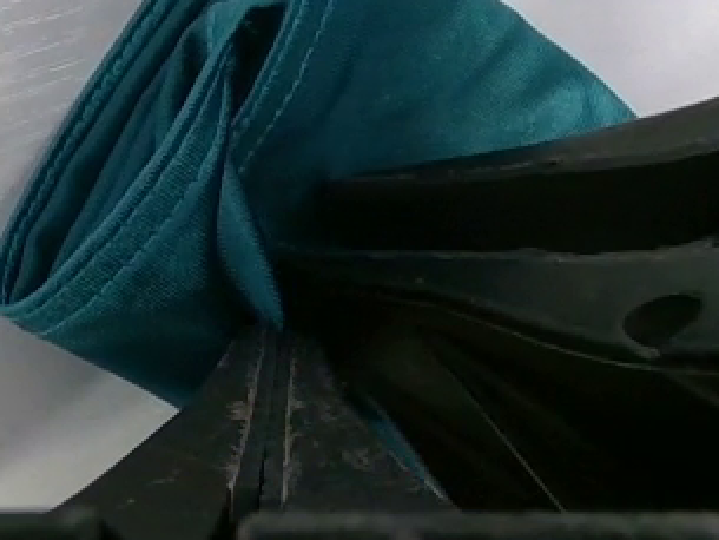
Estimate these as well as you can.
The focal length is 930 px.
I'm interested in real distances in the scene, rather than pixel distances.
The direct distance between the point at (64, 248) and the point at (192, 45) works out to 4 centimetres.
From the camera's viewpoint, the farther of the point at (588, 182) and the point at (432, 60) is the point at (432, 60).
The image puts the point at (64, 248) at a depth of 14 centimetres.
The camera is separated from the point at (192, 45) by 14 centimetres.
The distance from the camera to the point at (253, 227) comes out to 14 centimetres.
